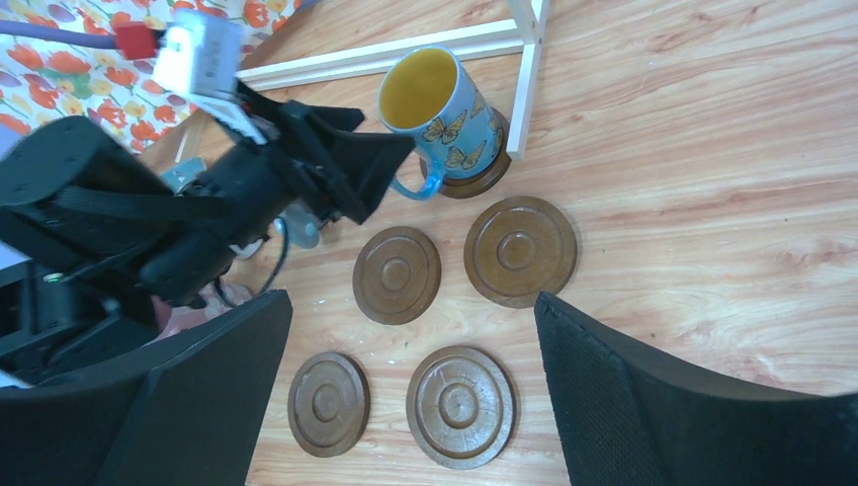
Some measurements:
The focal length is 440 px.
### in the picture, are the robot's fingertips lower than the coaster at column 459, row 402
No.

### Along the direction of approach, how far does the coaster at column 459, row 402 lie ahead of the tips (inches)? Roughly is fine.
3 inches.

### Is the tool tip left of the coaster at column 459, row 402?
Yes.

